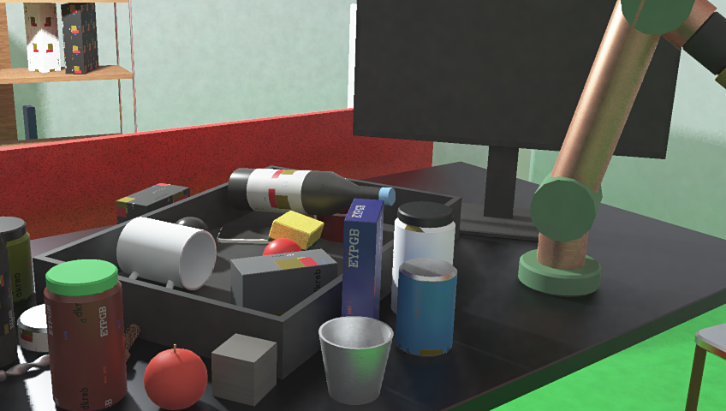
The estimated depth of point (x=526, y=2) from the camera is 4.8 ft.
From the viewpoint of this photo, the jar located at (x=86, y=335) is 2.9 ft away.
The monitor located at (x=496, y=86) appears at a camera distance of 5.0 ft.
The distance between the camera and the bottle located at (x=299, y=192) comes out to 4.6 ft.
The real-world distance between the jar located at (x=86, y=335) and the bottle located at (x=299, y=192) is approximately 1.9 ft.
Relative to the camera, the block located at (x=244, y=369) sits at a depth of 3.0 ft.
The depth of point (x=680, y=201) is 13.5 ft.
